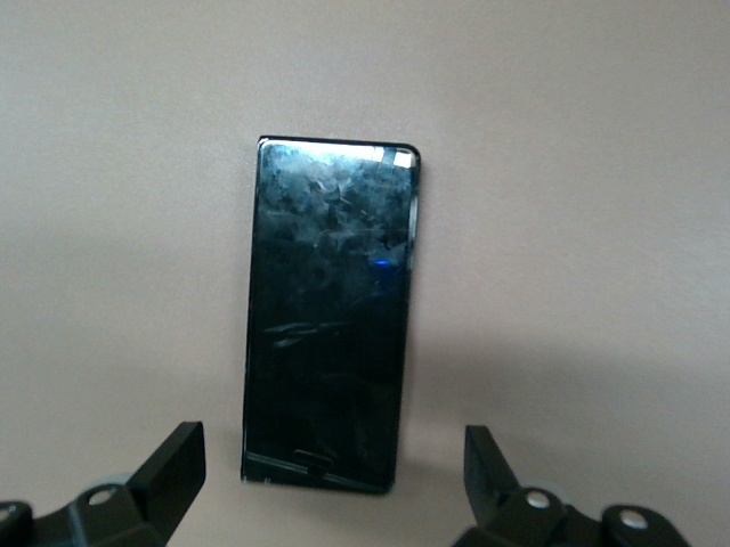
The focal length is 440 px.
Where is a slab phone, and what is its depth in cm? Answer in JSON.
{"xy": [330, 315], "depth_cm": 19.2}
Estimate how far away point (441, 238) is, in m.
0.203
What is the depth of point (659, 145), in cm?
19.4
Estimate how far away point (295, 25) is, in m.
0.207
